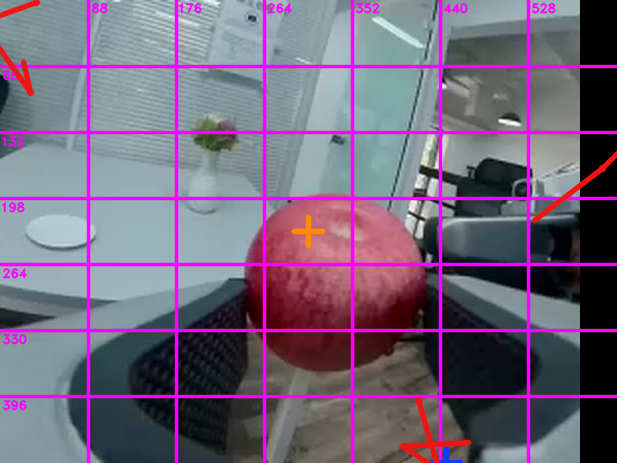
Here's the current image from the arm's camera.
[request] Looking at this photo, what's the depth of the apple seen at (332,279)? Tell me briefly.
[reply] The depth at the apple seen at (332,279) is 9.1 centimeters.
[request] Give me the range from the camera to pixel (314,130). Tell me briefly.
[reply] The camera sees pixel (314,130) at a depth of 172.6 centimeters.
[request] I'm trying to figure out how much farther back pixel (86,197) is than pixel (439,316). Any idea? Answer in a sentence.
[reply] The depth gap between pixel (439,316) and the farther pixel (86,197) is 76.2 centimeters.
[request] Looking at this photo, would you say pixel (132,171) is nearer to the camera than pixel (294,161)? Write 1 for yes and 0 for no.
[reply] 1
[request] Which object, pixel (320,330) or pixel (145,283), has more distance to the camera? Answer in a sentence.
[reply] In this photo, of pixel (320,330) and pixel (145,283), the more distant one is pixel (145,283).
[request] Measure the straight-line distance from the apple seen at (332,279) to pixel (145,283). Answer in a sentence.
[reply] The actual distance between the apple seen at (332,279) and pixel (145,283) is close to 59.3 centimeters.
